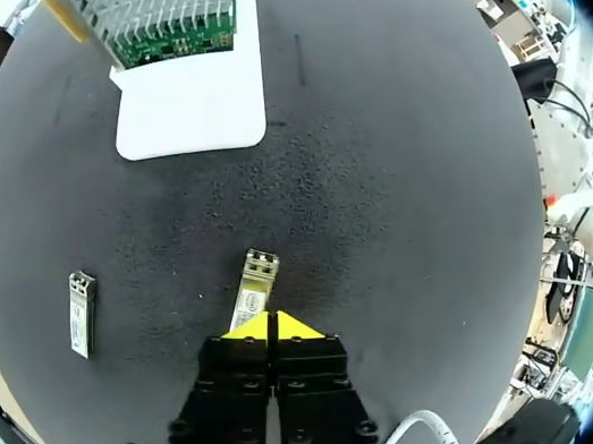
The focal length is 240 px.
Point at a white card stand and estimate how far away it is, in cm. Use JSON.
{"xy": [192, 117], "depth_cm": 10.8}
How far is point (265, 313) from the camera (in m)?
0.106
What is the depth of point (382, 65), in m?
0.123
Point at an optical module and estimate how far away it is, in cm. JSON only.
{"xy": [256, 281], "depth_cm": 10.8}
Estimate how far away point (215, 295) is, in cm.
11.4
